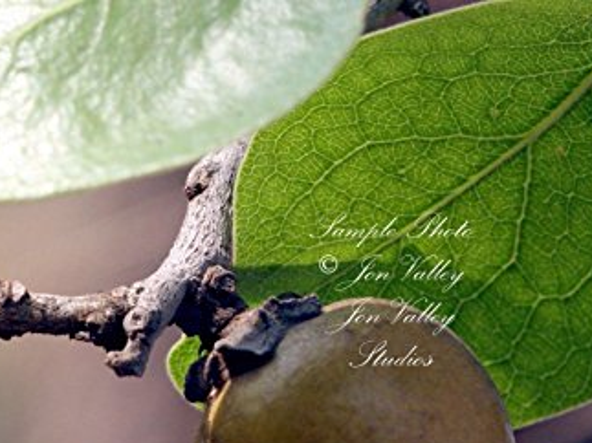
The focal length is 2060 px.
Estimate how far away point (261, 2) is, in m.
0.127
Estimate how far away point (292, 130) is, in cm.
16.1
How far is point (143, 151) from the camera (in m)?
0.120
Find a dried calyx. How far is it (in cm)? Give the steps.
Location: (235, 330)
Opposite edges: (186, 378), (314, 295)
Span in pixels = sqrt((314 - 186)^2 + (378 - 295)^2) = 153 px
True span: about 1.1 cm
Distance = focal length * true span / span in pixels = 2060 * 1.1 / 153 = 14.8 cm
